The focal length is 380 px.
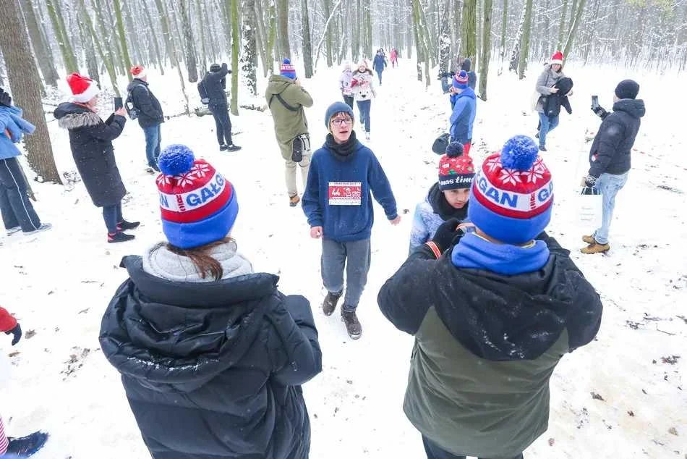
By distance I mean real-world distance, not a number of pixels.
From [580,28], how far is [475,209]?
4478cm

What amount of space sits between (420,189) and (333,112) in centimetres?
418

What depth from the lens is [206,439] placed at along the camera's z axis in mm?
1462

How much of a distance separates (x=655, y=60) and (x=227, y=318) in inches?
1331

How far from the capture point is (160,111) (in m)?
7.44

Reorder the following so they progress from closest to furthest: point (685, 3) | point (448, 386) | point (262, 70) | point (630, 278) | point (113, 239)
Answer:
point (448, 386) < point (630, 278) < point (113, 239) < point (262, 70) < point (685, 3)

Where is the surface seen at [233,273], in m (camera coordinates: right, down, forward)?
(-0.43, 0.17, 1.46)

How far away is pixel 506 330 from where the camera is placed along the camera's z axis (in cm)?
138

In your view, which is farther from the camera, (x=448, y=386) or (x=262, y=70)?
(x=262, y=70)

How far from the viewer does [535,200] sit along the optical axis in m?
1.42

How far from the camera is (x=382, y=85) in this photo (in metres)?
22.2

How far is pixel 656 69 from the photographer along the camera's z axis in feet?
62.8

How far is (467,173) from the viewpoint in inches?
101

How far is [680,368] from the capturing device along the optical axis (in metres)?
3.25

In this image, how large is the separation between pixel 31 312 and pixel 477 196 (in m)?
4.67

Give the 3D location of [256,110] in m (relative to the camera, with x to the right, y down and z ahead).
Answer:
(-3.01, -4.11, 13.00)

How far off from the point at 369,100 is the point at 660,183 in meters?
6.51

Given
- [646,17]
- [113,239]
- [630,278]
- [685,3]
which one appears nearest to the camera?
[630,278]

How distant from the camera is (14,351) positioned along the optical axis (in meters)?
3.46

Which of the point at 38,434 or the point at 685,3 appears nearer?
the point at 38,434

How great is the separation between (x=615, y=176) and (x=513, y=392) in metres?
4.46

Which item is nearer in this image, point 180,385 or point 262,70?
point 180,385

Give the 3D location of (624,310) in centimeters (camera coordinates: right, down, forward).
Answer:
(302, 87, 404)
